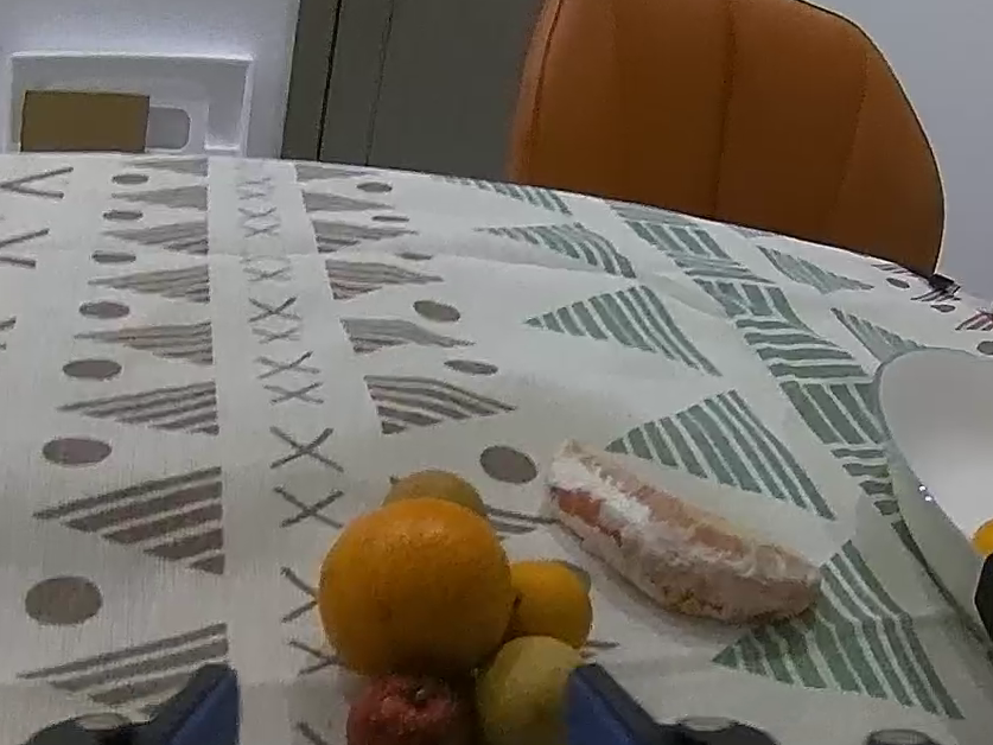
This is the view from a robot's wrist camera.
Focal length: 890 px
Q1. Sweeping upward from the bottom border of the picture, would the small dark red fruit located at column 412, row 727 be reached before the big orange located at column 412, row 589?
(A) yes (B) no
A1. (A)

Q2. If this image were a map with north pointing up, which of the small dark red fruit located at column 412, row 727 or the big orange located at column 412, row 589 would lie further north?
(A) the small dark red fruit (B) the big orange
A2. (B)

